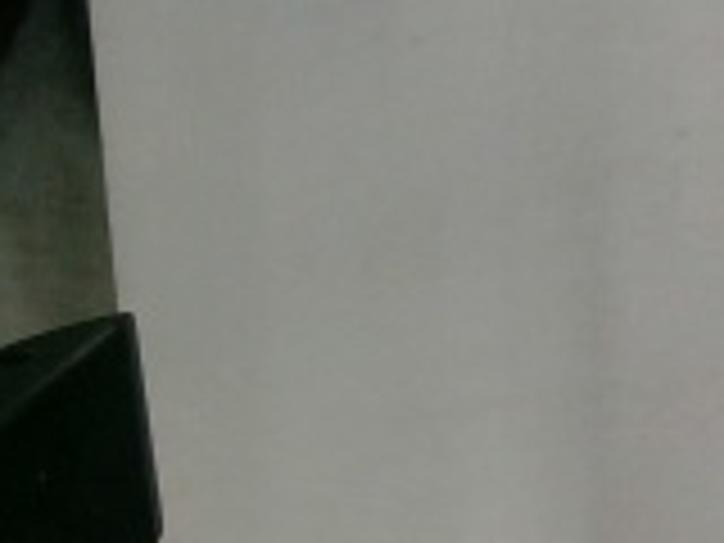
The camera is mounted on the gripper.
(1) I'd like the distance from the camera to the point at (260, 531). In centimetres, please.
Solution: It's about 24.1 centimetres away.
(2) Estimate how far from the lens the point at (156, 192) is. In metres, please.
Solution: Depth: 0.243 metres.
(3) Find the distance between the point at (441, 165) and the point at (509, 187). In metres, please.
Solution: It's about 0.017 metres.
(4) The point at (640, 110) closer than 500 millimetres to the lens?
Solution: yes
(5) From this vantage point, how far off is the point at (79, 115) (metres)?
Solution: Its depth is about 0.353 metres.
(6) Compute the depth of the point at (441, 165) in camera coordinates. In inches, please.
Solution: 9.1 inches or so.
